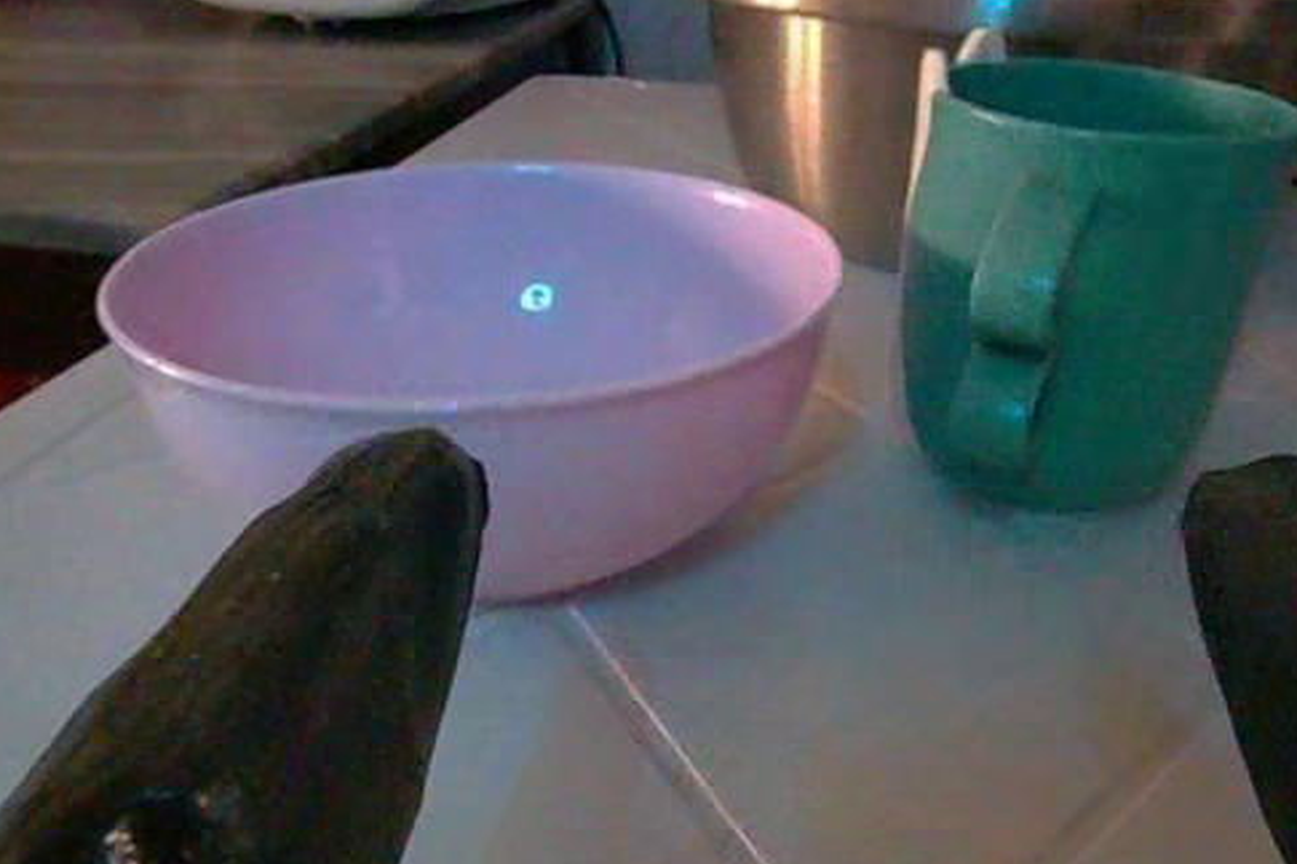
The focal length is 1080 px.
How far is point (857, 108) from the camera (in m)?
0.346
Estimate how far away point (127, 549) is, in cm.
21.9
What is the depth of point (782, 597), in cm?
21.5
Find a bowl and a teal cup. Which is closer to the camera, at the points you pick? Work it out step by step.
Bowl: at (603, 325), depth ~ 26.8 cm
Teal cup: at (1092, 196), depth ~ 20.1 cm
Comparison: 20.1 < 26.8
Closer: teal cup
